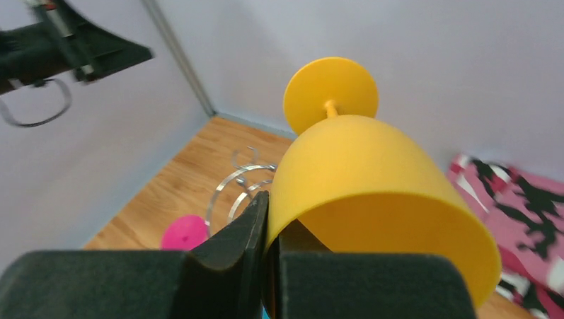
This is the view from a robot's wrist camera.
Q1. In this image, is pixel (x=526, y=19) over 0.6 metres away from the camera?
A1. no

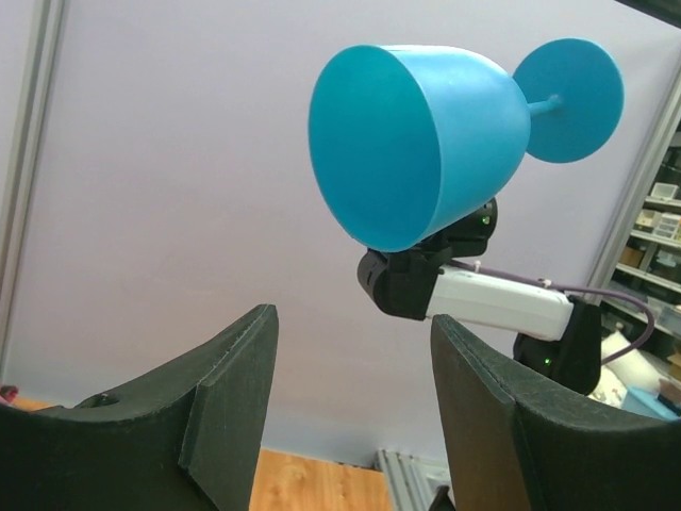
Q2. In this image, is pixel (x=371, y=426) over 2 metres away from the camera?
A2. no

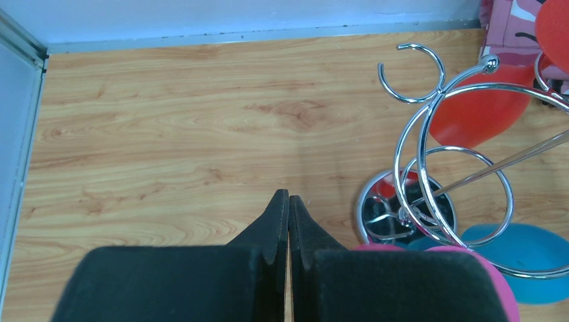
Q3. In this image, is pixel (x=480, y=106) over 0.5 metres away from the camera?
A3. no

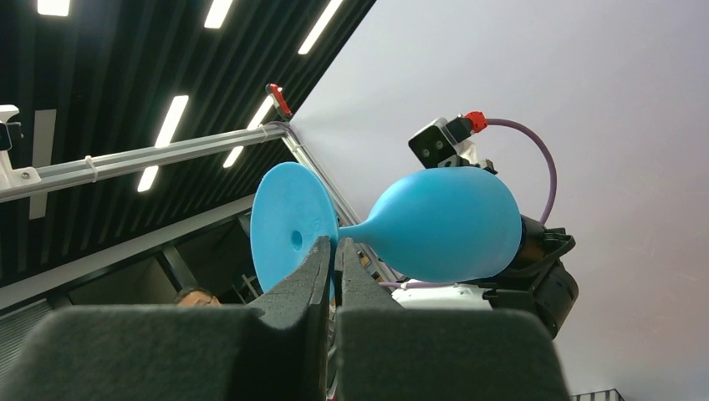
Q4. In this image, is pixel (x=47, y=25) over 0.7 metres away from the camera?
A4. yes

